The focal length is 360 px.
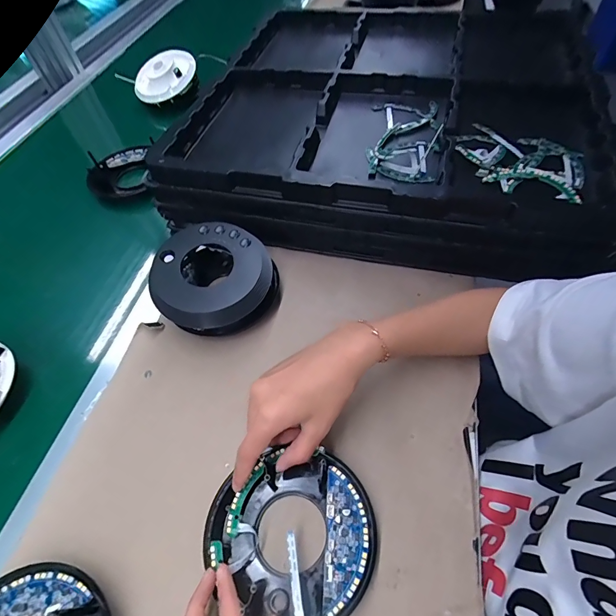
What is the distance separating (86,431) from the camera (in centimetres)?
34.0

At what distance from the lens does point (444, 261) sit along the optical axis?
16.39 inches

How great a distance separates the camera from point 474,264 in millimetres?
406

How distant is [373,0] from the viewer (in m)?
0.73

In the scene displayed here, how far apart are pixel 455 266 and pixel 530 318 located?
5.51 inches

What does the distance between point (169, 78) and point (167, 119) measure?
6.6 centimetres

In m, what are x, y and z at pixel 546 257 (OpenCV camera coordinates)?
(0.248, -0.052, 0.372)

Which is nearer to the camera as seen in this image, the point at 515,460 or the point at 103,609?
the point at 103,609

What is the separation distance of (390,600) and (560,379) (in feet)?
0.69

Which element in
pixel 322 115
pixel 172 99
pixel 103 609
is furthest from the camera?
pixel 172 99

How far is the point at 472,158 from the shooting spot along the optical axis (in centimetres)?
41.0

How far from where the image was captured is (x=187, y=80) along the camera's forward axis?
660 millimetres

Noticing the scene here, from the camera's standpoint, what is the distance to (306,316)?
41.0 cm

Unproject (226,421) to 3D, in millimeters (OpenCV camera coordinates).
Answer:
(-84, 119, 367)

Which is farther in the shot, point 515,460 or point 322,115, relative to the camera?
point 322,115

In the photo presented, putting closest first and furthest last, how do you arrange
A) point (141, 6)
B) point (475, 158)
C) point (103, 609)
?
1. point (103, 609)
2. point (475, 158)
3. point (141, 6)

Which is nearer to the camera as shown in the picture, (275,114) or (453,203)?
(453,203)

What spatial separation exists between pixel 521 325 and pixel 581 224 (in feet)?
0.43

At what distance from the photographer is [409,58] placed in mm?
579

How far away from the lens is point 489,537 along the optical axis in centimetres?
33.0

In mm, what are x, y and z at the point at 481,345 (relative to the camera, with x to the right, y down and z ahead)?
(166, 37, 338)

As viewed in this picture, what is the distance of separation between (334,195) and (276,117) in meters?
0.18

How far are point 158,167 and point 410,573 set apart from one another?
47.0 centimetres
